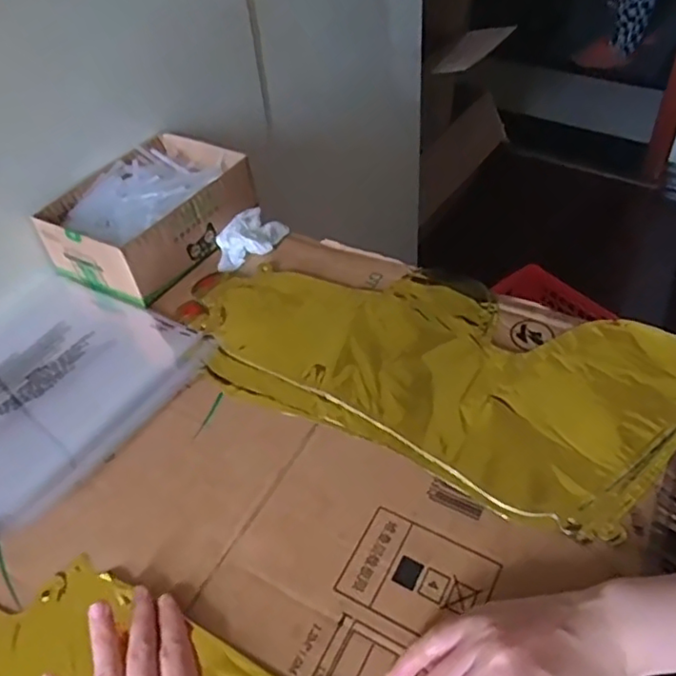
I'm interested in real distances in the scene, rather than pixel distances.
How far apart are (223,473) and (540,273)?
2.249 feet

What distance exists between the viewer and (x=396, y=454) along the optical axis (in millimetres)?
476

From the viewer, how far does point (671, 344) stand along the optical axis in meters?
0.528

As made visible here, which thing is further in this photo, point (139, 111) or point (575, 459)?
point (139, 111)

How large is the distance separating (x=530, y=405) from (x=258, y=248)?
0.319m

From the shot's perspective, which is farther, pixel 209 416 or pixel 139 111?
pixel 139 111

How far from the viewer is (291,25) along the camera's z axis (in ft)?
4.745

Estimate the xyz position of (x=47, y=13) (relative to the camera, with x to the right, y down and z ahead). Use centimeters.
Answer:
(-30.1, -33.6, 65.5)

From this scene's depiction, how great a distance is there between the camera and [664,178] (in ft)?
7.113

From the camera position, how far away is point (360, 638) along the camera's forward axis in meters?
0.393

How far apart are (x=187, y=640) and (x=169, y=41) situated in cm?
64.0

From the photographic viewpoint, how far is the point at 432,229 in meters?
1.526

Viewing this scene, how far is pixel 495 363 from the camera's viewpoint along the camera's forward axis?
521 mm

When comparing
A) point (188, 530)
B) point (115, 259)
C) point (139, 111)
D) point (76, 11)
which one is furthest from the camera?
point (139, 111)

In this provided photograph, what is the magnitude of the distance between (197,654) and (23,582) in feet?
0.441

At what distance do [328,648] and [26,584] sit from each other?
206 millimetres

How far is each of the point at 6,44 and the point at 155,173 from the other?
19.2cm

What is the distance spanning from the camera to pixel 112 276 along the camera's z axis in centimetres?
60.2

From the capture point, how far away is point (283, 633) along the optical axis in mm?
397

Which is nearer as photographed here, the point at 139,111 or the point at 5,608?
the point at 5,608

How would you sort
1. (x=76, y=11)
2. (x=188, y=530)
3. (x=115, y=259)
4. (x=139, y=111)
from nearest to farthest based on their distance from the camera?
(x=188, y=530) < (x=115, y=259) < (x=76, y=11) < (x=139, y=111)

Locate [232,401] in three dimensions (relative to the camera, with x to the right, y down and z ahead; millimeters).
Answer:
(-85, 51, 522)

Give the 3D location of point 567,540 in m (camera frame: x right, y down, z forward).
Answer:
(0.154, 0.135, 0.423)
